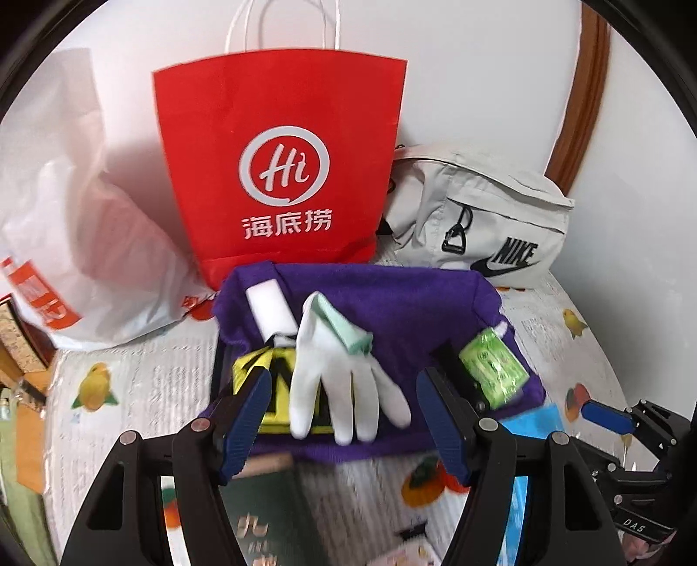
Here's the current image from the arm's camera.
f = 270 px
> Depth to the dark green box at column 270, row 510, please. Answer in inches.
I'd estimate 5.1 inches.
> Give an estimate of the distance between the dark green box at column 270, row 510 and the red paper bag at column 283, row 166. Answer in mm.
My estimate is 277 millimetres.
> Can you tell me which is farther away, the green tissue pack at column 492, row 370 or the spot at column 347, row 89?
The green tissue pack at column 492, row 370 is farther.
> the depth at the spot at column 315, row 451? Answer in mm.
Looks like 183 millimetres.
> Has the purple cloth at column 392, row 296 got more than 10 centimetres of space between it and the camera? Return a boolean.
true
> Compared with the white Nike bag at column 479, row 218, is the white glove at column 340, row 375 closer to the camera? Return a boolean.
true
